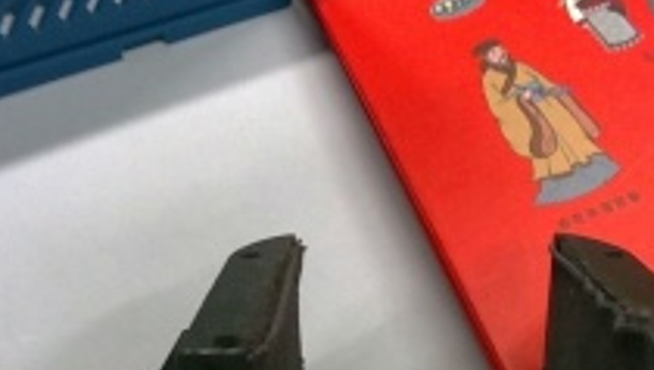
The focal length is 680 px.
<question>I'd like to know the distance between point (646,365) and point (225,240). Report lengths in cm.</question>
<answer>Around 9 centimeters</answer>
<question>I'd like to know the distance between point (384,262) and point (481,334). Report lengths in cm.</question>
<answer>Around 4 centimeters</answer>
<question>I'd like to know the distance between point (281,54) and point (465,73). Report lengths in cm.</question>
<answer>Around 5 centimeters</answer>
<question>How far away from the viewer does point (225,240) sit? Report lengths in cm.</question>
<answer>Around 14 centimeters</answer>
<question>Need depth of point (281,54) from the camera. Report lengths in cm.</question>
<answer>Around 18 centimeters</answer>
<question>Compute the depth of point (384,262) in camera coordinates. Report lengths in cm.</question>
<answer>Around 14 centimeters</answer>
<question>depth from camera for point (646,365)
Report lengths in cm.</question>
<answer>Around 7 centimeters</answer>
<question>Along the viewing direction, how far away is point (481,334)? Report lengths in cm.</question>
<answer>Around 10 centimeters</answer>
